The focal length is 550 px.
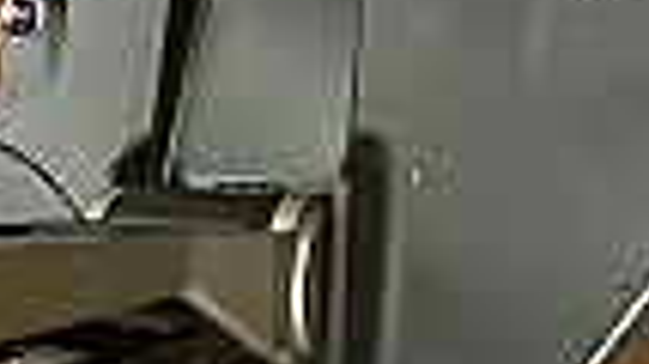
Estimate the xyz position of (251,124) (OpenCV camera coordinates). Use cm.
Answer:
(-6.7, -5.2, 49.6)

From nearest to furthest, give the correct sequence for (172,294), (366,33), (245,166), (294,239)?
(172,294)
(294,239)
(366,33)
(245,166)

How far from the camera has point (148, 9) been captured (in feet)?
1.721

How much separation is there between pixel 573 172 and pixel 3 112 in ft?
1.761

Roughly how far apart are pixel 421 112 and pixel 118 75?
299 millimetres

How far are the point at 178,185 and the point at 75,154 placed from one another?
0.109 meters

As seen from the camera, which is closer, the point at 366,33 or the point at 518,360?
the point at 518,360

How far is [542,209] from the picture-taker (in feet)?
1.242

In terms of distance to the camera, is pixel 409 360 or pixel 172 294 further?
pixel 409 360

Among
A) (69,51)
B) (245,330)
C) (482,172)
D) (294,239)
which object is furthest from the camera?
(69,51)

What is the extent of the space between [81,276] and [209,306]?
0.092m

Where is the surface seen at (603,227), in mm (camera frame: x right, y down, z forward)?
(181, 30, 368)

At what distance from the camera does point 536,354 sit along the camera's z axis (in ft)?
1.190

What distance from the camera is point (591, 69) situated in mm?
385

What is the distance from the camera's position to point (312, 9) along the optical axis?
498mm

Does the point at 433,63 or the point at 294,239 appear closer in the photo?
the point at 294,239

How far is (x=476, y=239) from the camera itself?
383 mm

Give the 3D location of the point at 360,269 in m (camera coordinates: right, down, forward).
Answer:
(0.025, 0.063, 0.391)

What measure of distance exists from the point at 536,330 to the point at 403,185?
0.130m

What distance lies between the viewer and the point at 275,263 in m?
0.329

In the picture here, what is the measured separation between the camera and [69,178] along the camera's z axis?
1.674 feet

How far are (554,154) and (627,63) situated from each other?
76 millimetres

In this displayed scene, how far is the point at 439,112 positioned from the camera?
1.335 feet
